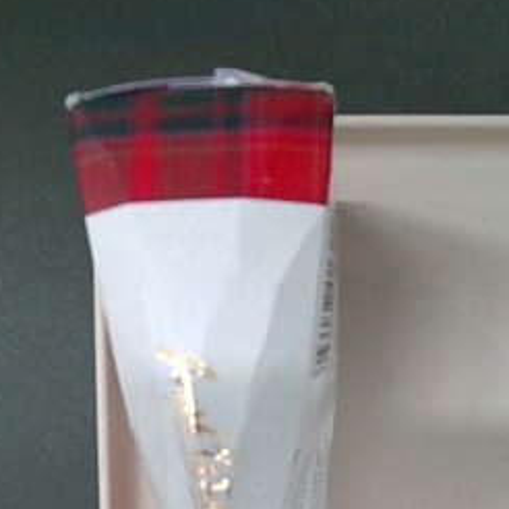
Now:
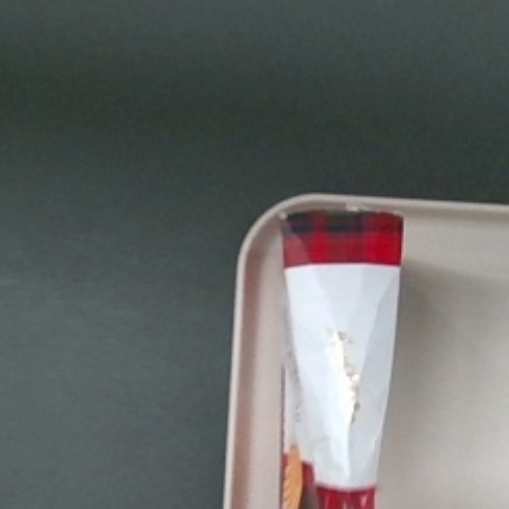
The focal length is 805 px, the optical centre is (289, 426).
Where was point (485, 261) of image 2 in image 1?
[484, 206]
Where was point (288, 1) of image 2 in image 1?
out of view
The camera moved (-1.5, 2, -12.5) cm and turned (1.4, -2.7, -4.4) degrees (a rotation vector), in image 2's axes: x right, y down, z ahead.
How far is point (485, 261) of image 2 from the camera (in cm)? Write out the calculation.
In image 1: (484, 206)
Lens distortion: small
Corrected for the turn = (484, 206) rotated by (-1.4, 2.7, 4.4) degrees = (539, 241)
Shift in x = 539 - 485 = 54 px
Pixels from centre = 539 - 289 = 250 px
Depth = (focal length · move right - pixels from centre · move ahead) / shift = (805 · (-1.5) - 250 · (-12.5)) / 54 = (-1207.5 - (-3125)) / 54 = 1917.5 / 54 = 35.5 cm
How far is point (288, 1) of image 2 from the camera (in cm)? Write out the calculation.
In image 1: out of view, so can't triangulate
Depth ≈ 36.0 cm
